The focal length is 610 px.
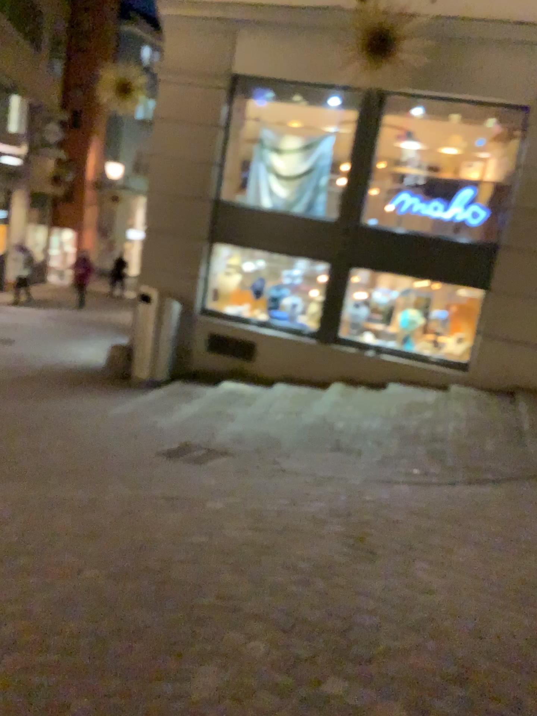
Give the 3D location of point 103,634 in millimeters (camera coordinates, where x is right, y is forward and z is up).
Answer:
(-589, 2176, -1022)

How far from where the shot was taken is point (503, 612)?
2.53m

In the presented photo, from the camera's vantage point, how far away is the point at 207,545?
2961 millimetres

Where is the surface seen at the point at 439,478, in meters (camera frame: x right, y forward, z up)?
(1.19, 4.20, -0.89)

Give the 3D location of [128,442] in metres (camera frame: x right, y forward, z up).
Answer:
(-1.06, 4.64, -0.70)

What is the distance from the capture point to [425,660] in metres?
2.16

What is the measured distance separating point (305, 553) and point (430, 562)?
2.00 ft

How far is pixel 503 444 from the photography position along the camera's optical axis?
4.99 meters

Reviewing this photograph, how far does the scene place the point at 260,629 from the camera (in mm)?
2291

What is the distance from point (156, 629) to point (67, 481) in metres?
1.68

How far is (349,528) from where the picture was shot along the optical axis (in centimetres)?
329

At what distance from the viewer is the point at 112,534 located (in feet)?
9.83

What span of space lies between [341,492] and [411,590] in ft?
4.05

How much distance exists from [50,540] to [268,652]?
128cm

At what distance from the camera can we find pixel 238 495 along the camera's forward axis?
371 cm

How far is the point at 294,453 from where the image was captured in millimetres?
4656
